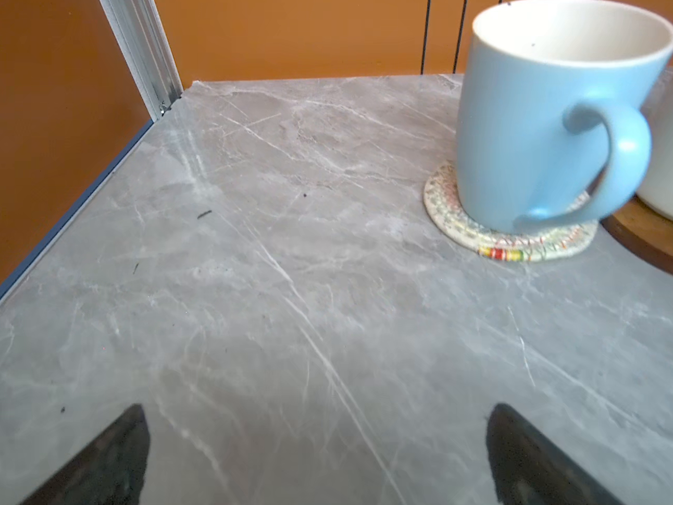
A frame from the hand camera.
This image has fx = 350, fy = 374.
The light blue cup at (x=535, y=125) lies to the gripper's right.
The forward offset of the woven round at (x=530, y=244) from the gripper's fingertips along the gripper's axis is 0.122 meters.
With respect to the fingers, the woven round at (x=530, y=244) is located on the right.
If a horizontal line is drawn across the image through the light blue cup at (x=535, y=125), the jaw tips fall below it.
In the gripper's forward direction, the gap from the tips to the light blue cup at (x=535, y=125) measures 0.097 meters.
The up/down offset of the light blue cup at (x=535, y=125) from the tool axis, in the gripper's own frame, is 0.055 meters up.
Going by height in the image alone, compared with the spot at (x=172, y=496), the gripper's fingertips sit higher.
